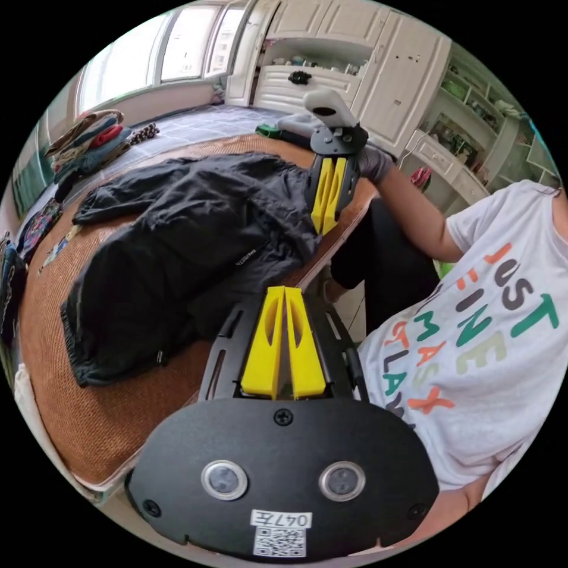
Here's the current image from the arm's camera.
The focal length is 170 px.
(1) I want to know how far the spot at <285, 217> is from the spot at <194, 351>. Give it in inches. A rough figure will do.
Solution: 9 inches
(2) Please tell me the depth of the spot at <238, 159> as seen from the camera. Give it in inches. A rough figure will do.
Solution: 14 inches
(3) Which is farther away in this picture, the spot at <275, 264> or the spot at <197, 410>?
Solution: the spot at <275, 264>
(4) Is the spot at <328, 252> or is the spot at <285, 217> the farther one from the camera?
Solution: the spot at <328, 252>
